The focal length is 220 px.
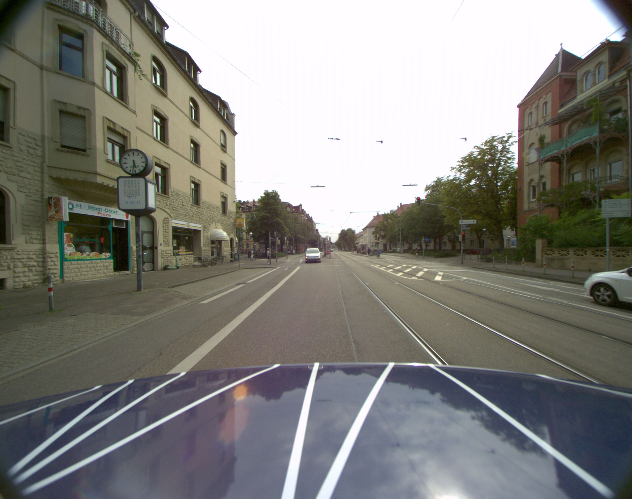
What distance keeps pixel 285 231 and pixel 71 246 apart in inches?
1414

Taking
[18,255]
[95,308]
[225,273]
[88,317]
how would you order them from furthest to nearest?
[225,273] → [18,255] → [95,308] → [88,317]

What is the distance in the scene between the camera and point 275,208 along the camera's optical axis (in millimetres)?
43221

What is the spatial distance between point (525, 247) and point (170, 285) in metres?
24.2

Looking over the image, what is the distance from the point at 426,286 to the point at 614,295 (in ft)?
15.0

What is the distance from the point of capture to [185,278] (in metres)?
12.3

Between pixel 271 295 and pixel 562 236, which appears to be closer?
pixel 271 295

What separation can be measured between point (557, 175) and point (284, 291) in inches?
1063

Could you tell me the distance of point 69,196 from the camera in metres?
9.48

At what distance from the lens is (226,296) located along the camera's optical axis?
8.75 metres

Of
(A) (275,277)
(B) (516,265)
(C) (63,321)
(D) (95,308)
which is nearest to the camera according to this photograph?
(C) (63,321)

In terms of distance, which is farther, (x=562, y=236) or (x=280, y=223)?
(x=280, y=223)

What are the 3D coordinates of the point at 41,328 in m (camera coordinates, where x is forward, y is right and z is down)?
(4.83, -6.00, 1.66)

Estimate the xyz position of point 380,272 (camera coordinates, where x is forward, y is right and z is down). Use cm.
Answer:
(1477, 423, 133)

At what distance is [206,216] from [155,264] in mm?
7088

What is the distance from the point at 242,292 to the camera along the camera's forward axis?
9.37m

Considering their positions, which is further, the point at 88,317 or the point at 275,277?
the point at 275,277

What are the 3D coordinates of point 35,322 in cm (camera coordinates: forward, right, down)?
(514, -654, 163)

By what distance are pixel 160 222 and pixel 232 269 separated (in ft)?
18.9

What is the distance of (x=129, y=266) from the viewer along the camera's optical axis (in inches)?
481

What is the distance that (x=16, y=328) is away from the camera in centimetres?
469

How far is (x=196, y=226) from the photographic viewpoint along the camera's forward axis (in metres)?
18.4

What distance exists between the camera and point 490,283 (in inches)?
405
